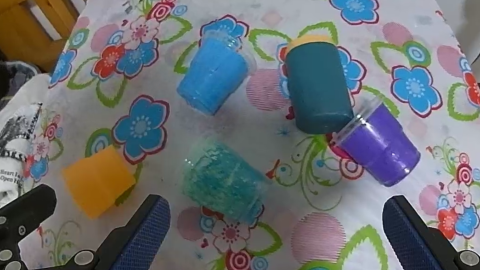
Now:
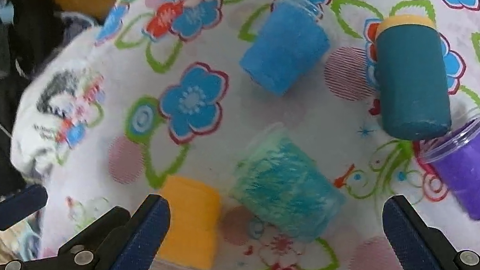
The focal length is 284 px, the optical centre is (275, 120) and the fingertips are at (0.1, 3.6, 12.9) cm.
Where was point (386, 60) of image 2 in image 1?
[294, 73]
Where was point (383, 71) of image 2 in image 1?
[292, 83]
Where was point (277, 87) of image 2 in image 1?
[209, 107]
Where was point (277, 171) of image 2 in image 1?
[216, 164]
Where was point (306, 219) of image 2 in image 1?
[244, 200]
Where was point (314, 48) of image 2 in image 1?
[236, 73]
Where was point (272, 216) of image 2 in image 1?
[217, 202]
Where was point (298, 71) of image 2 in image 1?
[224, 93]
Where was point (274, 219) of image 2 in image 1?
[218, 204]
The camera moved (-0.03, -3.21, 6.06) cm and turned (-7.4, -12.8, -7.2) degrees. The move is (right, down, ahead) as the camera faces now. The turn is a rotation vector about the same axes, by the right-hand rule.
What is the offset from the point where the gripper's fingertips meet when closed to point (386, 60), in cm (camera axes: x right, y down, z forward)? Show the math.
In image 1: (294, 73)
Lens distortion: too large to triangulate
Depth ≈ 23.5 cm
Right of the camera ≈ 9.9 cm
Down from the camera ≈ -5.4 cm
From the fingertips = (right, down, depth) - fingertips = (9.9, -5.4, 23.5) - (0.1, 3.6, 12.9) = (9.8, -9.0, 10.6) cm
Between the fingers? no
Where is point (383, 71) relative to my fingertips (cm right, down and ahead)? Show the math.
In image 1: (292, 83)
Lens distortion: too large to triangulate
Depth ≈ 23.7 cm
Right of the camera ≈ 9.6 cm
Down from the camera ≈ -4.4 cm
From the fingertips = (right, down, depth) - fingertips = (9.6, -4.4, 23.7) - (0.1, 3.6, 12.9) = (9.5, -8.0, 10.8) cm
Between the fingers? no
